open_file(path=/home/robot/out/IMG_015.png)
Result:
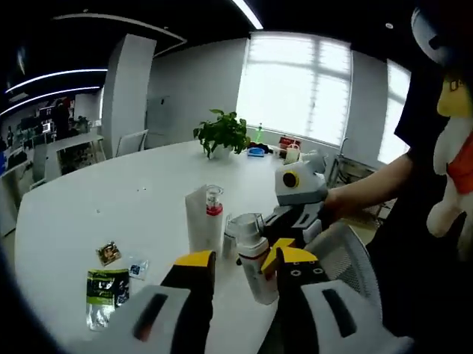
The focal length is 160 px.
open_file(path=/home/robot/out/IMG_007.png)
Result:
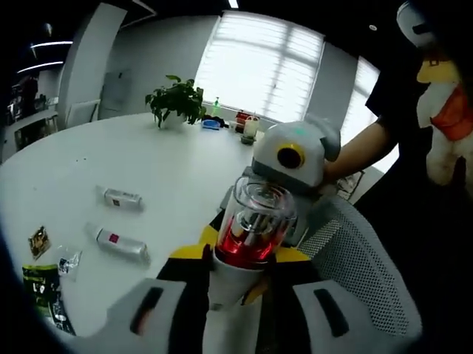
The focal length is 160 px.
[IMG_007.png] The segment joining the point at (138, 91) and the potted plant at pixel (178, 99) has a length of 237 cm.
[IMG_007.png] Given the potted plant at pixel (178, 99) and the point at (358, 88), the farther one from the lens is the point at (358, 88).
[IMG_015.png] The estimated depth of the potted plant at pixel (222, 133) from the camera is 96 cm.
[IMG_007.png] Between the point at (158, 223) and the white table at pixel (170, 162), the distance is 28 cm.
